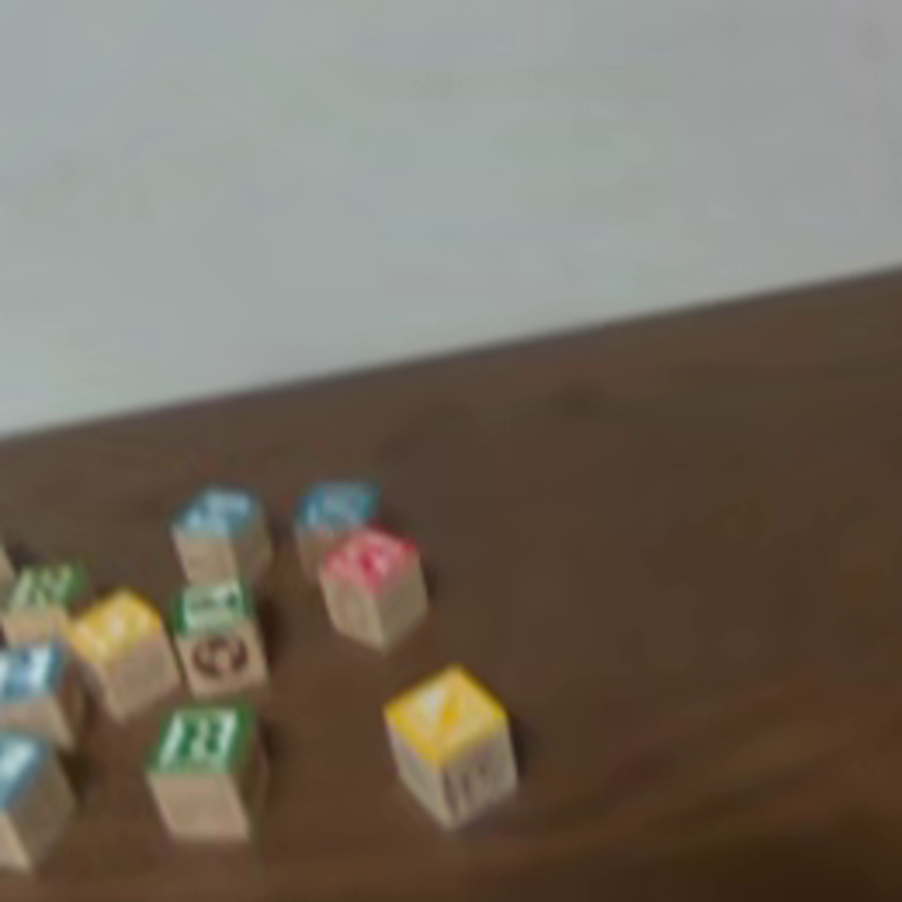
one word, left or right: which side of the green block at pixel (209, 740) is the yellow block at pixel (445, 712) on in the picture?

right

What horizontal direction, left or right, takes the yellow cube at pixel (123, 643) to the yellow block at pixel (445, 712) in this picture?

right

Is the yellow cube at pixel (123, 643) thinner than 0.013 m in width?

nope

